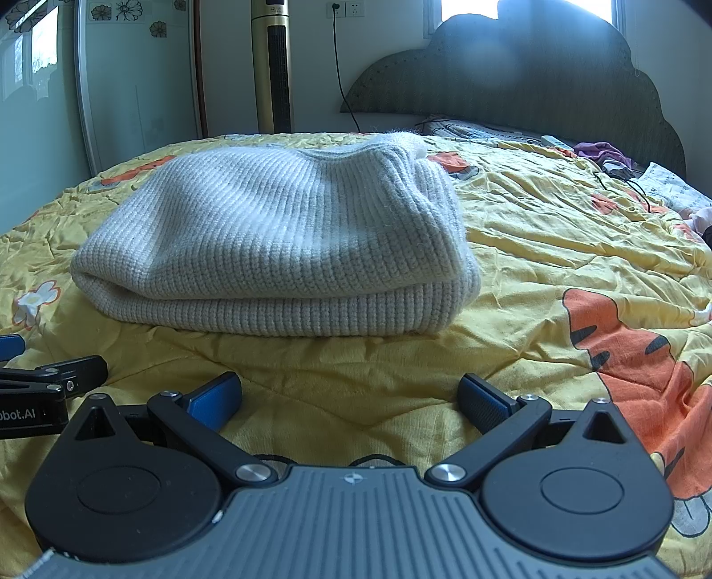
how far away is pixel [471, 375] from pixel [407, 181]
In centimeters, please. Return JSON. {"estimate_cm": 9.4}
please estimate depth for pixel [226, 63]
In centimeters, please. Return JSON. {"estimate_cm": 127.2}
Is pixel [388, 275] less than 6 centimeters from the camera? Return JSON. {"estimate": false}
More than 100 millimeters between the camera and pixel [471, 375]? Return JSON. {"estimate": true}
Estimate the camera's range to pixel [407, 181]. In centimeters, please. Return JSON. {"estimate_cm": 15.1}
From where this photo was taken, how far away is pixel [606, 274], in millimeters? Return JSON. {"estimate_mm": 216}
